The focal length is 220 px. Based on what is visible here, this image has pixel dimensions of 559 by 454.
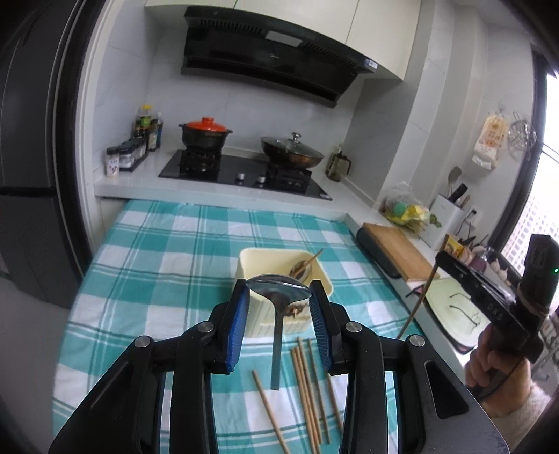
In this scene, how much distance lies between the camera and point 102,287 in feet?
1.114

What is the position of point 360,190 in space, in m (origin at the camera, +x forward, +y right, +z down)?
(1.127, 0.462, -0.229)

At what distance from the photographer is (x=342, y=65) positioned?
2.691ft

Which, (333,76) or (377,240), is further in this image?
(333,76)

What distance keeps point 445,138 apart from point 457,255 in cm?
57.7

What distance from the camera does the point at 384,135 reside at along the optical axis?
947 mm

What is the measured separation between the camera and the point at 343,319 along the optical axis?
8.4cm

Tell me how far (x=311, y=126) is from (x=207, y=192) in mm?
845

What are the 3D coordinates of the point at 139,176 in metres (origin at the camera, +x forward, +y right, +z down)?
(0.677, -0.520, -0.207)

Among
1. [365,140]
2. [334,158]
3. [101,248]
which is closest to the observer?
[101,248]

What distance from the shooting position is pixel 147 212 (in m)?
0.601

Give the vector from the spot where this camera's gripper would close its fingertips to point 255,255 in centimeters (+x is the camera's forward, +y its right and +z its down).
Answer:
(28.5, -4.2, 1.3)

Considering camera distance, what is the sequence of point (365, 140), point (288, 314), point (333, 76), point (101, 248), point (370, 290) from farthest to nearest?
point (365, 140), point (333, 76), point (370, 290), point (101, 248), point (288, 314)

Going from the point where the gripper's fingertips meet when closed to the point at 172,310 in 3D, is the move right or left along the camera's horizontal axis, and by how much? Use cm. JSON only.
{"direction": "left", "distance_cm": 20.8}

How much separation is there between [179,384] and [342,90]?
1288 millimetres

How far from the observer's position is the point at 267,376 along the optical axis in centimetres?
31.6

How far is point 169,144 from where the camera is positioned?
1.059 metres

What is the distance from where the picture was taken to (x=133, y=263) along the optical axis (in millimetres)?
431

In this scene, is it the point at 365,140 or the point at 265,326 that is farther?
the point at 365,140

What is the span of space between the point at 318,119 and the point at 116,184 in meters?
1.141

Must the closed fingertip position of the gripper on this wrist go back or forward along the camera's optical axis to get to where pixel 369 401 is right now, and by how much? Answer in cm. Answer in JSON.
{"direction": "back", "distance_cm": 8.9}

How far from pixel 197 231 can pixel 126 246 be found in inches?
8.40

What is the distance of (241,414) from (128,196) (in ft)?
2.380

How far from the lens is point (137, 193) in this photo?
2.054 ft

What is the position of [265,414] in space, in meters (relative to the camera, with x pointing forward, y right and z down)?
(0.254, -0.020, 0.294)

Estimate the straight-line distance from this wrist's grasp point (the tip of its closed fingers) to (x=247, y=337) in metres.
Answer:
0.304
